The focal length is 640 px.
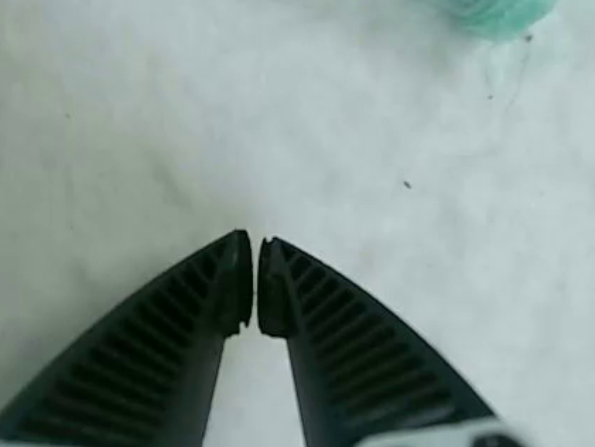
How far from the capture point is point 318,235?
17.3 cm

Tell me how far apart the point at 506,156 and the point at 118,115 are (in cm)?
10.9

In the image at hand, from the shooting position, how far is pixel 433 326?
179 millimetres

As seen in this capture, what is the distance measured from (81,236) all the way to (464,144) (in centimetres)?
10.7

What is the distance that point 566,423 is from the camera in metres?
0.186

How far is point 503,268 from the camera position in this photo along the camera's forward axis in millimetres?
182

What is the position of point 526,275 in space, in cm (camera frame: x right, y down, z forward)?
(6.6, 1.5, 18.4)

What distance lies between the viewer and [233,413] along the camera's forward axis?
0.167 m

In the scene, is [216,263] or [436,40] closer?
[216,263]

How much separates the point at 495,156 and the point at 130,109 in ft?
0.337

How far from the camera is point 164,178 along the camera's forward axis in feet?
0.541

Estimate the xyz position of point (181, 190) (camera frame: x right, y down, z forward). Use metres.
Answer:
(-0.030, -0.009, 0.165)

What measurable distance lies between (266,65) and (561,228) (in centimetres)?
9.8

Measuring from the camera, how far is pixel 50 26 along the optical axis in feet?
0.529

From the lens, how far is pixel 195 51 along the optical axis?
6.60 inches

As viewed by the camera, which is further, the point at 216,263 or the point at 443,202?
the point at 443,202

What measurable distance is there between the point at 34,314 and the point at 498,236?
0.126 meters

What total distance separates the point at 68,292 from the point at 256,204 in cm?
5.1

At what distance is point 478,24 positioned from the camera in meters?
0.177

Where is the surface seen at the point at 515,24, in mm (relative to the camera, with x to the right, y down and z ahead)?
(61, -55, 174)
